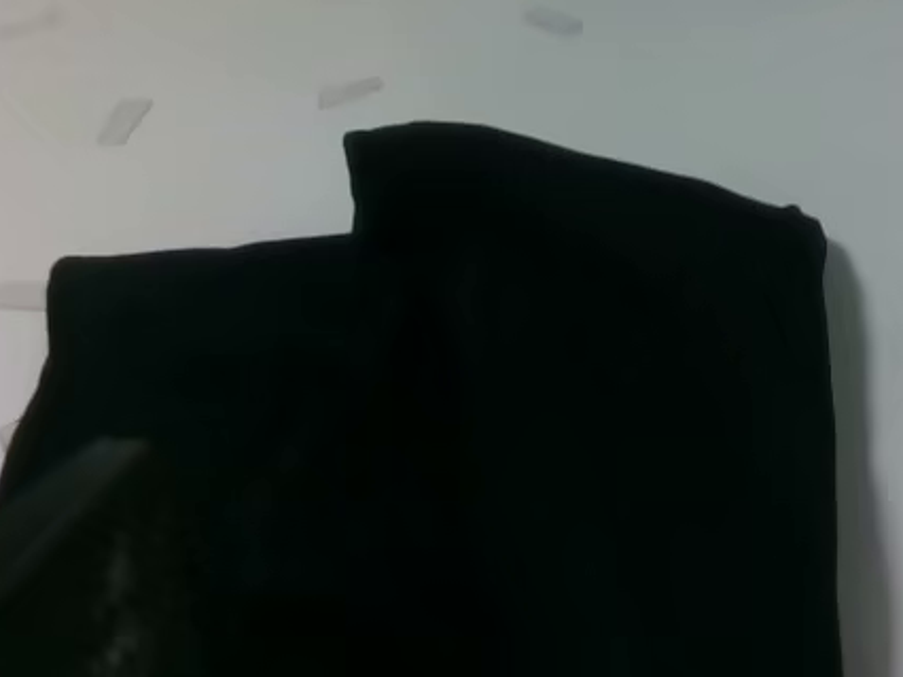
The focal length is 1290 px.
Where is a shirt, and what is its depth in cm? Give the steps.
Location: (467, 406)
Edges: (28, 413), (831, 413)
Size in pixels = 831 - 28 = 803 px
Physical size ≈ 29.7 cm
Distance from the camera = focal length × physical size / size in pixels = 1290 × 29.7 / 803 = 47.7 cm
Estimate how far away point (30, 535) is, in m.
0.097
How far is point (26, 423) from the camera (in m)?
0.486
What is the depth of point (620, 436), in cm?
44.1
